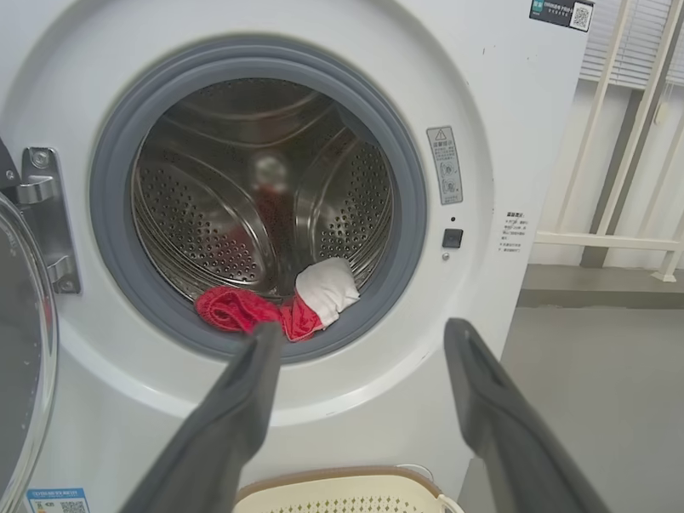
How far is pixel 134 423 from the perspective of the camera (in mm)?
456

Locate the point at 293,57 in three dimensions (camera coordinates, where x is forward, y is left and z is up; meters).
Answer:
(0.360, 0.042, 0.172)

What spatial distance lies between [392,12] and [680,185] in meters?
1.65

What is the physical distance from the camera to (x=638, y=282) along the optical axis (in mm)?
1479

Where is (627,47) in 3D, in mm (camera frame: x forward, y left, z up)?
(1258, -913, 672)

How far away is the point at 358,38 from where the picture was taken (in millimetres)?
363

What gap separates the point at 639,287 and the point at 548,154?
1.37 m

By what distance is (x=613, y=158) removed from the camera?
57.05 inches

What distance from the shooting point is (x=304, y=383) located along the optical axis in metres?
0.49

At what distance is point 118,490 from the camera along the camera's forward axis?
1.603 feet

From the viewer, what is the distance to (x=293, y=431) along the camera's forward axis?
1.623ft

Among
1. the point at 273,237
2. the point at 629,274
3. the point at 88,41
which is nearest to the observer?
the point at 88,41

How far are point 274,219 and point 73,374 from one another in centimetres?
40.2

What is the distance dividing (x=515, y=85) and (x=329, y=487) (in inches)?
20.14

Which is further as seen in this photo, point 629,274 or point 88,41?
point 629,274

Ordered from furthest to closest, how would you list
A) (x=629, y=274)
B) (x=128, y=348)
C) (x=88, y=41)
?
(x=629, y=274)
(x=128, y=348)
(x=88, y=41)

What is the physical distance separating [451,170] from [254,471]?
0.42 meters

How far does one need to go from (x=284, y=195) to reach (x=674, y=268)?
161.9 cm

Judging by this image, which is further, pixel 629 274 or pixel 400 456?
pixel 629 274

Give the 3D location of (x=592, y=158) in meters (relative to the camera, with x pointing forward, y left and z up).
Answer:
(1.435, -0.901, 0.352)

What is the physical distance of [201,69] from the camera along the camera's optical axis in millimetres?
352

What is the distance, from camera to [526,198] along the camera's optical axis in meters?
0.43

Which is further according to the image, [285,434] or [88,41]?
[285,434]
